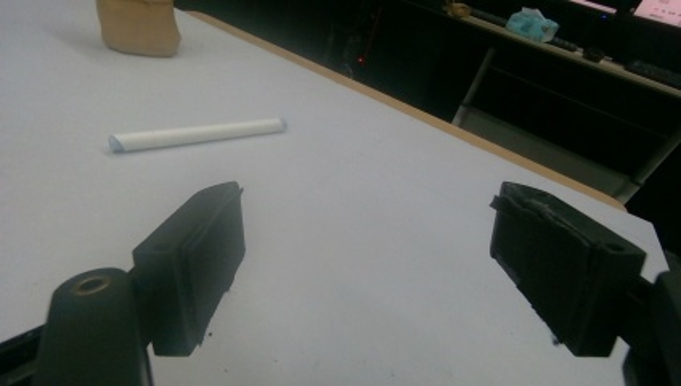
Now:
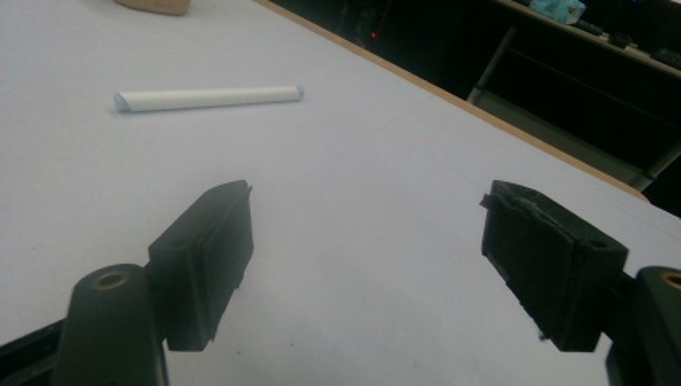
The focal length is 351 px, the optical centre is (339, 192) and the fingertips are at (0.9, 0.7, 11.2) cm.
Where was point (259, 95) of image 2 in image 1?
[244, 129]
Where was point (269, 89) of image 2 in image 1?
[253, 123]
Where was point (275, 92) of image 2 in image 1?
[260, 125]
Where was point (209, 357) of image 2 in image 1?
[198, 376]
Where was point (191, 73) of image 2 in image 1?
[181, 111]
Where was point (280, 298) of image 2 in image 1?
[265, 316]
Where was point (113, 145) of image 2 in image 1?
[107, 184]
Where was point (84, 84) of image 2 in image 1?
[80, 128]
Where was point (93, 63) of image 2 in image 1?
[89, 108]
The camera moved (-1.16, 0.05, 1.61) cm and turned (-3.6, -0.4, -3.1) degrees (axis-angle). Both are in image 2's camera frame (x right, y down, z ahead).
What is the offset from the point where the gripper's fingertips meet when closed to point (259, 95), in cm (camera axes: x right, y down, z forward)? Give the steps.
Same point in image 1: (244, 129)
Lens distortion: small
With the camera's turn undone = (244, 129) rotated by (3.6, 0.4, 3.1) degrees = (250, 101)
Parallax in x = 250 - 259 = -9 px, too small to triangulate
Estimated depth: about 28.6 cm
Right of the camera = (x - centre x) * depth / focal length = (259 - 339) * 28.6 / 351 = -6.5 cm
Down from the camera = (y - centre y) * depth / focal length = (95 - 192) * 28.6 / 351 = -7.9 cm
From the fingertips = (right, down, depth) - fingertips = (-6.5, -7.9, 28.6) - (0.9, 0.7, 11.2) = (-7.4, -8.6, 17.4) cm
Between the fingers? no
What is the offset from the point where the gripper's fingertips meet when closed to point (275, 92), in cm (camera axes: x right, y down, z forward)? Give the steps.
Same point in image 1: (260, 125)
Lens distortion: small
With the camera's turn undone = (260, 125) rotated by (3.6, 0.4, 3.1) degrees = (266, 98)
Parallax in x = 266 - 275 = -9 px, too small to triangulate
Estimated depth: about 29.5 cm
Right of the camera = (x - centre x) * depth / focal length = (275 - 339) * 29.5 / 351 = -5.4 cm
Down from the camera = (y - centre y) * depth / focal length = (92 - 192) * 29.5 / 351 = -8.4 cm
From the fingertips = (right, down, depth) - fingertips = (-5.4, -8.4, 29.5) - (0.9, 0.7, 11.2) = (-6.3, -9.1, 18.3) cm
Between the fingers? no
